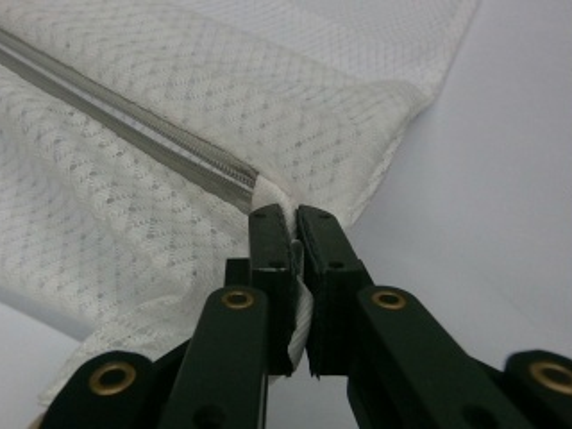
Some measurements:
If I'm looking through this camera, how far away is pixel (x=463, y=192)?
[a] 9 inches
[b] 6 inches
=> a
4 inches — is pixel (x=2, y=404) closer than that to the camera?
[a] Yes
[b] No
=> b
Next, the distance between pixel (x=322, y=340) and pixel (x=431, y=202).
[a] 6 inches
[b] 21 inches
[c] 11 inches
=> a
How far apart, point to point, are pixel (x=2, y=404) and pixel (x=463, y=192)?
[a] 17 inches
[b] 32 inches
[c] 9 inches
=> c
